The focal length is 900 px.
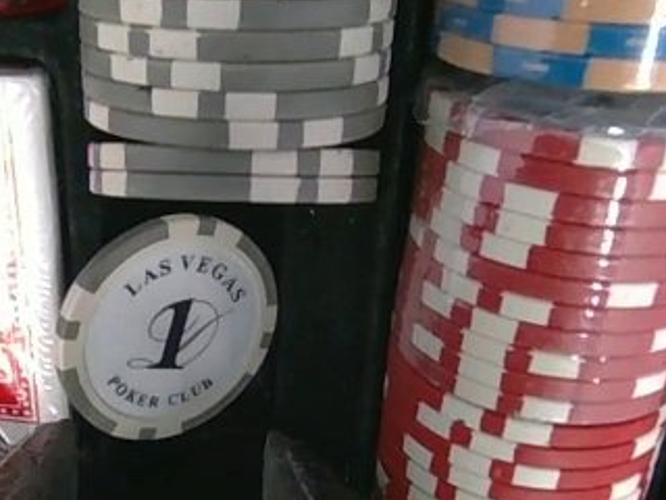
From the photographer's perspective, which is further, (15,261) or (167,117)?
(15,261)

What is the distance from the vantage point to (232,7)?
9.9cm

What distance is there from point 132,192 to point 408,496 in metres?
0.061

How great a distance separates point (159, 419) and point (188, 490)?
0.057ft

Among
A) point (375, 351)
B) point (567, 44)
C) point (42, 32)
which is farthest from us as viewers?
point (375, 351)

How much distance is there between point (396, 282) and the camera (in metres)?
0.135

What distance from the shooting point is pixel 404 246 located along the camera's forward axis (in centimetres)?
13.4

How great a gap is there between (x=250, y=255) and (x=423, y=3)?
4.7 centimetres

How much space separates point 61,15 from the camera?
121mm

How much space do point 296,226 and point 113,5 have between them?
0.169 ft

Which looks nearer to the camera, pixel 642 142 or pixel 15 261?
pixel 642 142

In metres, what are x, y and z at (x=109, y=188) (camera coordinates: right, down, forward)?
(-0.029, -0.008, 0.115)

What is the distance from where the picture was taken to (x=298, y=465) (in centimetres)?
11.9

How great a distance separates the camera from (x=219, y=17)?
0.099 meters

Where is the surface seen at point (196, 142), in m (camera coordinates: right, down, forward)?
(-0.016, -0.012, 0.105)

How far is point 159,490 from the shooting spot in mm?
156

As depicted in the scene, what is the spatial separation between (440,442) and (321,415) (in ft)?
0.110

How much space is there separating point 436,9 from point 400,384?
50 millimetres

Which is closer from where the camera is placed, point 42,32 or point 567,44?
point 567,44

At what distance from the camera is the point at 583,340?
0.373ft

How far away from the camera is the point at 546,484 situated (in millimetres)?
123

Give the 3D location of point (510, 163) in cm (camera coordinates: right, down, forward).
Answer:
(1.9, -0.9, 10.8)

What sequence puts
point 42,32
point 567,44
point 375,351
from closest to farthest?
1. point 567,44
2. point 42,32
3. point 375,351
